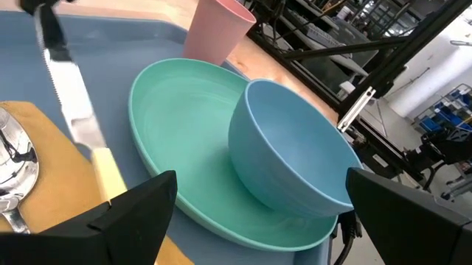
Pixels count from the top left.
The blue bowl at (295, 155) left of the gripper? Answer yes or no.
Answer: no
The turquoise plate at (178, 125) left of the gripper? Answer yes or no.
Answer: yes
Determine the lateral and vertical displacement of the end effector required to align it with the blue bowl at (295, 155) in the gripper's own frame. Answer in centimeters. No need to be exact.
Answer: 6 centimeters right, 7 centimeters down
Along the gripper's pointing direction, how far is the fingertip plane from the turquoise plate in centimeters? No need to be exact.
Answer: 15 centimeters
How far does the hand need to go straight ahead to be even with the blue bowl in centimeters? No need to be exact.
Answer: 17 centimeters
